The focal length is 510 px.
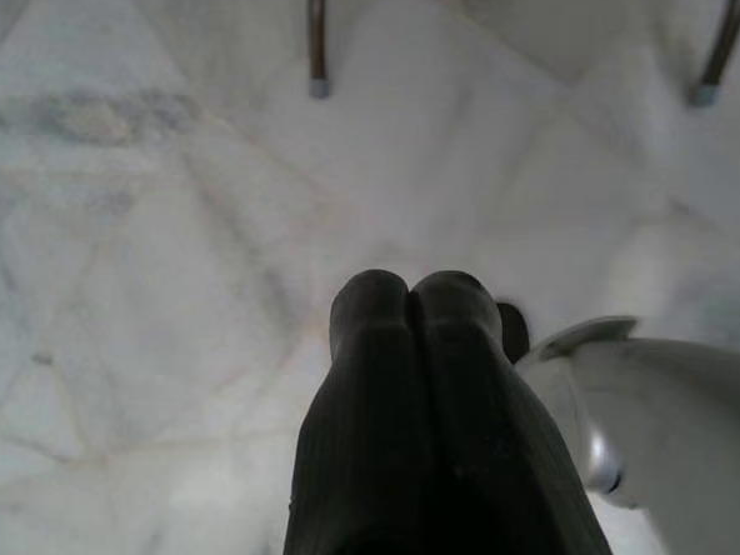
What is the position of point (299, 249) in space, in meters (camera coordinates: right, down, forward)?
(-0.092, -0.036, 0.670)

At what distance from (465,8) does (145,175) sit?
47.4 cm

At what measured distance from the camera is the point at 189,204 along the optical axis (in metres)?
0.694

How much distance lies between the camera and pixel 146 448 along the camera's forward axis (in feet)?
2.316

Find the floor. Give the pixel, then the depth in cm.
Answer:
(156,226), 70.1 cm

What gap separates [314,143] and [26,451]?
595 millimetres

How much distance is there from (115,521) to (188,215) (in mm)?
434

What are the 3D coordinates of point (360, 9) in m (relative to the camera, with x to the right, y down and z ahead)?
(-0.012, -0.344, 0.661)

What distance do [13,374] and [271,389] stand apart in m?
0.387

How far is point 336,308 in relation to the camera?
0.102m

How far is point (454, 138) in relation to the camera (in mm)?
645

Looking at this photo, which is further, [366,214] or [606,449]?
[366,214]

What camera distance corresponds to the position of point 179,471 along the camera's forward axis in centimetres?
69.8

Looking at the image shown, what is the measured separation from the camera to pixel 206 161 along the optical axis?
0.689 metres

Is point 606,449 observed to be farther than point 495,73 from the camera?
No

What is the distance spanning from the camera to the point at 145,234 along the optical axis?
70.4 centimetres

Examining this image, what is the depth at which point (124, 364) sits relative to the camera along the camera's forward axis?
711 mm

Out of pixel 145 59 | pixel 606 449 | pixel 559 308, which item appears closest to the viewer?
pixel 606 449
